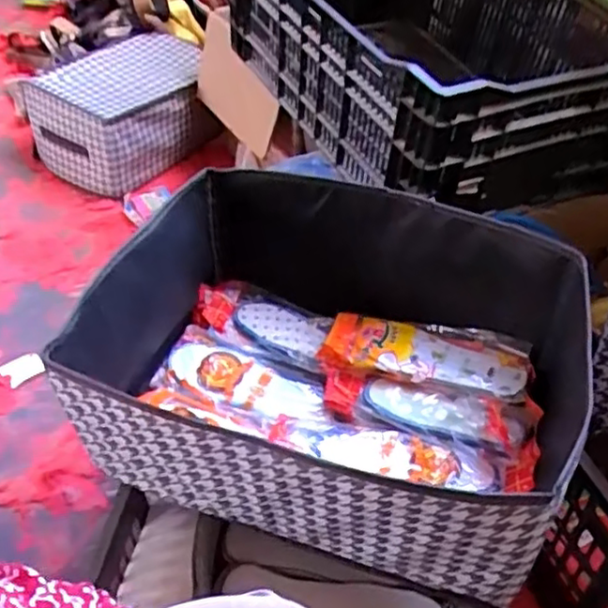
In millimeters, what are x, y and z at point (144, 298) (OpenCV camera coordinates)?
(-159, -4, 677)

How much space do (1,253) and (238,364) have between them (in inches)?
34.97

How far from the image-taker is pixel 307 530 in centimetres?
55.0

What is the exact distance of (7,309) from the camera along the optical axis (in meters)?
1.311

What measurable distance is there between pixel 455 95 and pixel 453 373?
0.313m

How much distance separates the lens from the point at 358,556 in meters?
0.557

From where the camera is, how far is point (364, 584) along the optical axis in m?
0.656

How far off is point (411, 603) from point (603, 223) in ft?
2.219

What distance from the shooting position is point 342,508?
47.8 centimetres

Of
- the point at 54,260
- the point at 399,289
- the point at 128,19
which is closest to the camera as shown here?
the point at 399,289

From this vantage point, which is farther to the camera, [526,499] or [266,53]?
[266,53]

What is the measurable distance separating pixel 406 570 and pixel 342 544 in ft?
0.191

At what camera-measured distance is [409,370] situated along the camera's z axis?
69.6 cm

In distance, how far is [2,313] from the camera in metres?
1.296

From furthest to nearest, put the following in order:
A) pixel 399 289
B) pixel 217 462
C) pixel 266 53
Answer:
pixel 266 53 > pixel 399 289 > pixel 217 462

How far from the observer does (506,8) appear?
112.4cm

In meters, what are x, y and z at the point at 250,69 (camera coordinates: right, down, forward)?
(-0.096, -0.429, 1.285)

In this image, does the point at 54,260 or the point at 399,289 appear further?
the point at 54,260

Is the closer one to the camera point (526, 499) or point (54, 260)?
point (526, 499)

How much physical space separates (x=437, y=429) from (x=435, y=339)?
0.115 meters

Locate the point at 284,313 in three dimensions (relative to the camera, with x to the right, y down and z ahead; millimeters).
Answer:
(-22, 13, 785)

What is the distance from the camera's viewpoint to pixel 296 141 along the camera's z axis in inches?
51.69

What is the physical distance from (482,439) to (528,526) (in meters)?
0.209
